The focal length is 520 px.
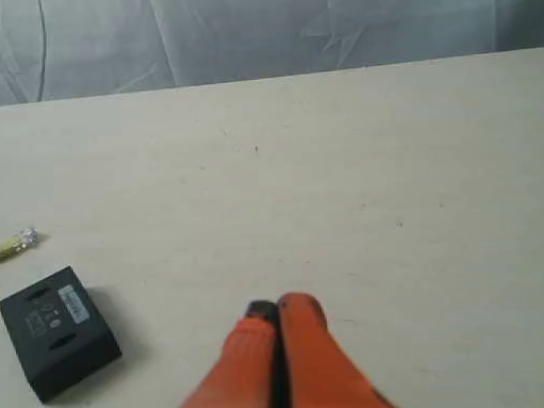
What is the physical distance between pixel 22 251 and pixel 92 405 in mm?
185

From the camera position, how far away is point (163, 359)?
336 millimetres

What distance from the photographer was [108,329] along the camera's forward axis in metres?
0.332

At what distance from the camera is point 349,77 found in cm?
64.7

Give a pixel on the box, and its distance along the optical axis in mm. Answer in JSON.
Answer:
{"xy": [58, 332], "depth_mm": 331}

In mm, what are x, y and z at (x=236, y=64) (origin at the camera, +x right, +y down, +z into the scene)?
(-53, -210, 789)

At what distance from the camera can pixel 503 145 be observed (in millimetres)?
482

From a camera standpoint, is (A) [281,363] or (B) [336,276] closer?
(A) [281,363]

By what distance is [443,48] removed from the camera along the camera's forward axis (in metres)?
0.743

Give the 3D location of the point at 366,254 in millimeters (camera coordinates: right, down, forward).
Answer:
(70, 37, 389)

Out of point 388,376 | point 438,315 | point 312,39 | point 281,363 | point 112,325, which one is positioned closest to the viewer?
point 281,363

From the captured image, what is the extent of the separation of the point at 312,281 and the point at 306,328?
27.7 centimetres

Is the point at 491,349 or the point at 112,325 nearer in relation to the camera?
the point at 491,349

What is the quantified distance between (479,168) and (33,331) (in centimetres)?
36.9

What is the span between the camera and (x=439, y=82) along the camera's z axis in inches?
23.79

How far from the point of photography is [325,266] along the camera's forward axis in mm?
383

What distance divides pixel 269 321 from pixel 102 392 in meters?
0.258

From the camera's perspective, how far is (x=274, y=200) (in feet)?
1.504
